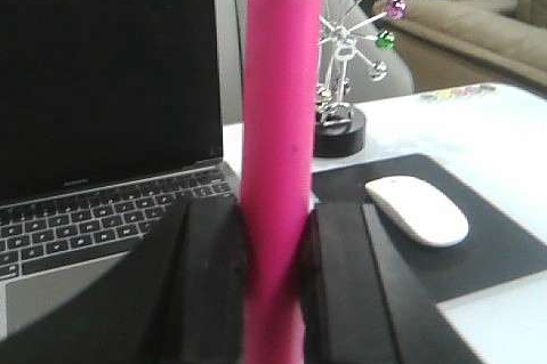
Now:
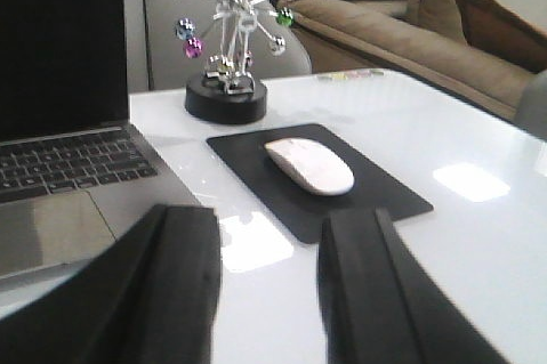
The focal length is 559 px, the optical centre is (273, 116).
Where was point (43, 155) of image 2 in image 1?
[140, 201]
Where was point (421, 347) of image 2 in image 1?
on the gripper
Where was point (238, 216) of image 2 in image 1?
hidden
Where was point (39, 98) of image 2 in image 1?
[135, 140]
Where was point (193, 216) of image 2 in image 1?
on the gripper
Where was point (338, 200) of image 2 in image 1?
[450, 252]
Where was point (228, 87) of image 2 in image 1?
[325, 118]
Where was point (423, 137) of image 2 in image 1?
[546, 168]
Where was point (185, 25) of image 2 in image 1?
hidden
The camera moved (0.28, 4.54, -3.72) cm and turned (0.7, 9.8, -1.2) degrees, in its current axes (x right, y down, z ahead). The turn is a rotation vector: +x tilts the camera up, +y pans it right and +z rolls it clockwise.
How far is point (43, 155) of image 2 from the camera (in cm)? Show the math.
Same point in image 1: (140, 201)
Lens distortion: small
With the camera's turn undone = (140, 201) rotated by (-0.7, -9.8, 1.2) degrees = (31, 209)
Parallax in y = 209 - 155 = 54 px
Pixels from centre = 209 - 116 = 93 px
Depth = (focal length × move down - pixels from centre × move ahead) / parallax = (559 × 4.54 - 93 × (-3.72)) / 54 = (2537.86 - (-345.96)) / 54 = 2883.82 / 54 = 53.4 cm
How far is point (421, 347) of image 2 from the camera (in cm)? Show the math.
Same point in image 1: it moves with the camera, so can't triangulate
Depth by eye ≈ 7.3 cm
